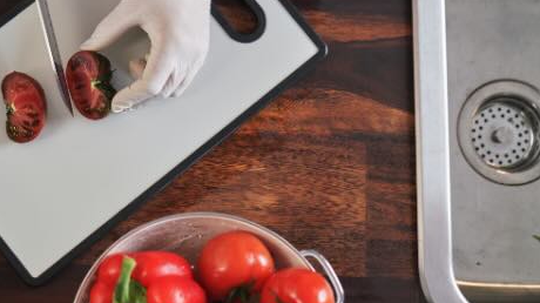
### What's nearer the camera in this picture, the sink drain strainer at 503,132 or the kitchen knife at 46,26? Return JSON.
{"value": "kitchen knife"}

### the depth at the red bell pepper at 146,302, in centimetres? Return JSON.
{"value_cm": 100.5}

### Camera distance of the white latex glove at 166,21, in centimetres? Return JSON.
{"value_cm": 116.0}

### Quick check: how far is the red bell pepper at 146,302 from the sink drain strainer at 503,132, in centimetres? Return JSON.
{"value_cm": 54.6}

